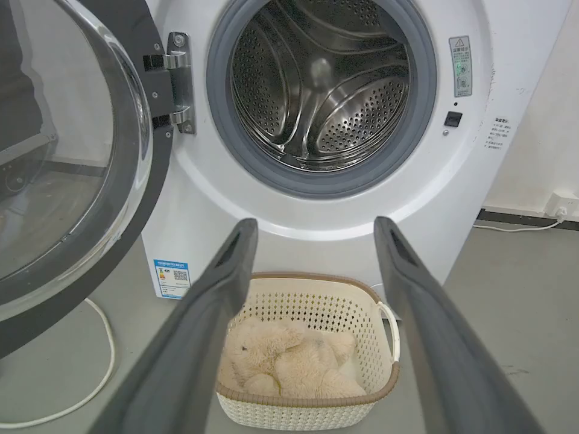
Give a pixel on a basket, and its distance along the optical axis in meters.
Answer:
[308,301], 0.615 meters

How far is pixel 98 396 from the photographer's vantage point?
53.6 centimetres

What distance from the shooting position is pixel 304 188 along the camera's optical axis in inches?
20.59

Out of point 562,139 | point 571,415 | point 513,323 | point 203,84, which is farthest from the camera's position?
point 562,139

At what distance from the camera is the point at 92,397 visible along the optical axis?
53.8cm

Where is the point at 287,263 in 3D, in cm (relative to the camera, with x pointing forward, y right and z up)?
(59.2, -0.3, -9.3)

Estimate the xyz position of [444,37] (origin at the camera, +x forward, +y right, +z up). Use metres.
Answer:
(0.369, 0.210, 0.245)

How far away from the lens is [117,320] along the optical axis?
2.192ft

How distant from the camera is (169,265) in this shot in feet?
2.055

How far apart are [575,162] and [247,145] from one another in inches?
46.65

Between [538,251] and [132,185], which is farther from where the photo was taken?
[538,251]

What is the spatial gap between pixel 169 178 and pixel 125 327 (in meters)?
0.355

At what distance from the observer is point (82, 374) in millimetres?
570

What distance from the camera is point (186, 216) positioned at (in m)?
0.554

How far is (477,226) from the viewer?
1.045 metres

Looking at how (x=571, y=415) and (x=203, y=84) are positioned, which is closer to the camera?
(x=203, y=84)

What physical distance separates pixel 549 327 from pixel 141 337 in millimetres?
976

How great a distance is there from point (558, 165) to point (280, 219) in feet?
3.545

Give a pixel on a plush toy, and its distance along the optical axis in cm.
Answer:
(284, 368), 48.5 cm
